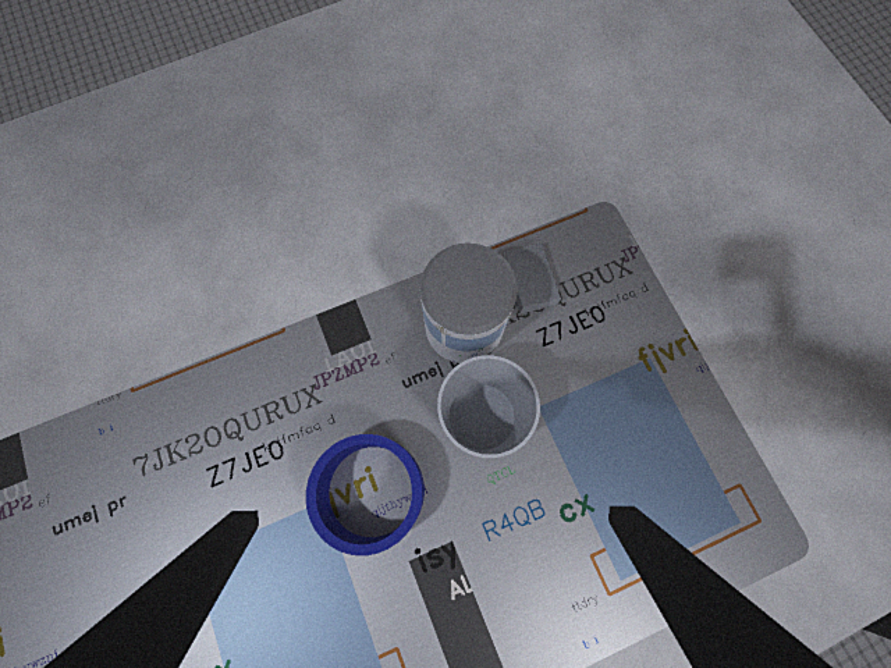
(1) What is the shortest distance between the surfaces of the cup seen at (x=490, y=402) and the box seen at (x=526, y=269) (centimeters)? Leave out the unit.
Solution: 7.3
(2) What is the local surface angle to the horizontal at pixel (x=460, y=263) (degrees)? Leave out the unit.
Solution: 0
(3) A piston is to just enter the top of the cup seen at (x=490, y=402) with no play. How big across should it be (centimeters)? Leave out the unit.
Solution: 7.3
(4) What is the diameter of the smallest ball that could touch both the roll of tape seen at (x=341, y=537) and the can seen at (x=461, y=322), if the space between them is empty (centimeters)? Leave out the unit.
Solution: 8.9
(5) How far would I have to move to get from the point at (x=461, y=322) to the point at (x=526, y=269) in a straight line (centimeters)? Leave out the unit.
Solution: 13.9
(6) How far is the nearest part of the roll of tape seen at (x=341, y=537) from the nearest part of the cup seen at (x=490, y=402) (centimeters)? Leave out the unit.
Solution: 3.4
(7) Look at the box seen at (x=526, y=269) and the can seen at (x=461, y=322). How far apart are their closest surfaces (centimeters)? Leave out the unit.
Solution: 1.9
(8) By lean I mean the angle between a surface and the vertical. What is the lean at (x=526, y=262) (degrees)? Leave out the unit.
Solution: 90
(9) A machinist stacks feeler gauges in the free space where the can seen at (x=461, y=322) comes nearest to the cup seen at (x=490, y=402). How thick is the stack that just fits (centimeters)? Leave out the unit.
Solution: 1.2
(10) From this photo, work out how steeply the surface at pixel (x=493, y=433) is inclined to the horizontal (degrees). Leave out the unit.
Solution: 0
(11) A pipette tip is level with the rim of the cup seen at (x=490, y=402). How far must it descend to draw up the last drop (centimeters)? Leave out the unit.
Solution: 7.9
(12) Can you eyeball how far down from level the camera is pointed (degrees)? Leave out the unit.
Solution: 74
